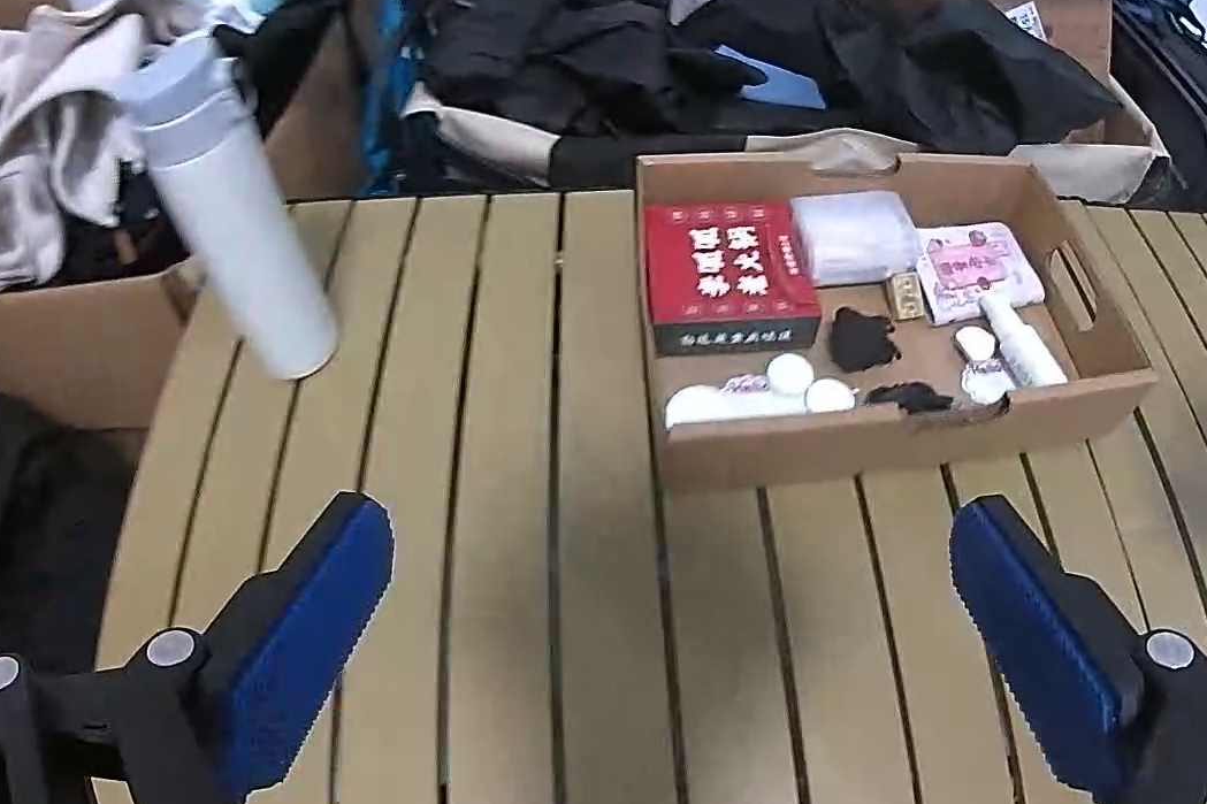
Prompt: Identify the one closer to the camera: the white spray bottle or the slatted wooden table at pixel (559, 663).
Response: slatted wooden table

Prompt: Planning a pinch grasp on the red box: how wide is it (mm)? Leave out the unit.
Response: 104

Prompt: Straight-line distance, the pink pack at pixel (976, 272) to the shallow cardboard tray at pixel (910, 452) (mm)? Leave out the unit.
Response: 170

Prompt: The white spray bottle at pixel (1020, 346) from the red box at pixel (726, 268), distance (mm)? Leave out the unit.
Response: 203

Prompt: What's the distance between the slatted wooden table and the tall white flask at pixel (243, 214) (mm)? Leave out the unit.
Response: 285

